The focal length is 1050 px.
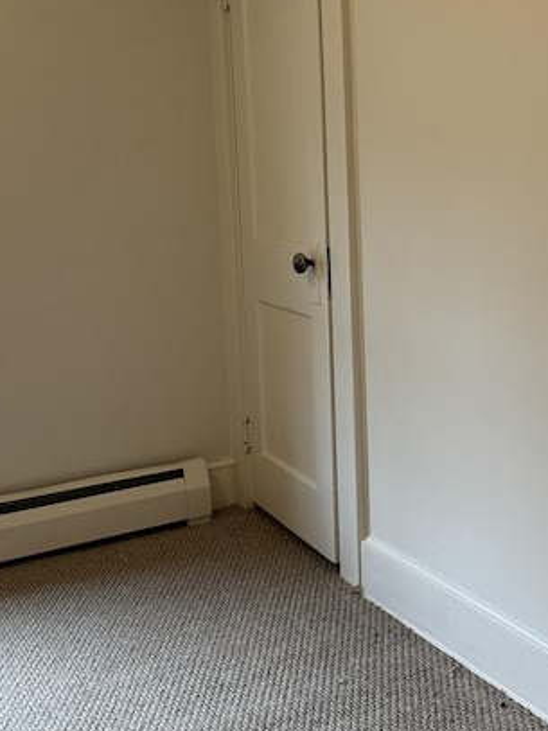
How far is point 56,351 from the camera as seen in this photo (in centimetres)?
333

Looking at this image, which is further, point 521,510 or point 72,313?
point 72,313

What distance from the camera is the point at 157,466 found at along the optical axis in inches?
139

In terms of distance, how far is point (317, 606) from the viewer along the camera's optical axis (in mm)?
2892

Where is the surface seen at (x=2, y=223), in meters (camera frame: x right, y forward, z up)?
(-0.81, 3.18, 0.43)

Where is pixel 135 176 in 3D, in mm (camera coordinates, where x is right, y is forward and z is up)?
(-438, 3341, 604)

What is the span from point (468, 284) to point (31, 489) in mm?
1656

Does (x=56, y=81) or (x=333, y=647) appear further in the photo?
(x=56, y=81)

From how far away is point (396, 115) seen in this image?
2534 mm

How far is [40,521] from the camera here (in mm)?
3310

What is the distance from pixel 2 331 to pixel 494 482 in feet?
5.31

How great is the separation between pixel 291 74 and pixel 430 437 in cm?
112

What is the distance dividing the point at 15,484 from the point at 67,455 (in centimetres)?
18

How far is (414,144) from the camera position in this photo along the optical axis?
249cm

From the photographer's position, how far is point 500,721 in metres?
2.31

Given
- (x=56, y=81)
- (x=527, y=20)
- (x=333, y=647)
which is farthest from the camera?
(x=56, y=81)

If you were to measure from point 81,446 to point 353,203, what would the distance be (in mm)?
1260

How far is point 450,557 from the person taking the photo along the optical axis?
259 centimetres

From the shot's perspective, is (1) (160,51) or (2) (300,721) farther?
(1) (160,51)

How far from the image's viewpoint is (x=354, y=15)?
263 cm

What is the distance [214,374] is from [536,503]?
1.55 meters

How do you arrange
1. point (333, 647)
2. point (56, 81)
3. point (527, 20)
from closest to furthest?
point (527, 20)
point (333, 647)
point (56, 81)

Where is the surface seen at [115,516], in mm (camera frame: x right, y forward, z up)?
(-493, 3402, -471)
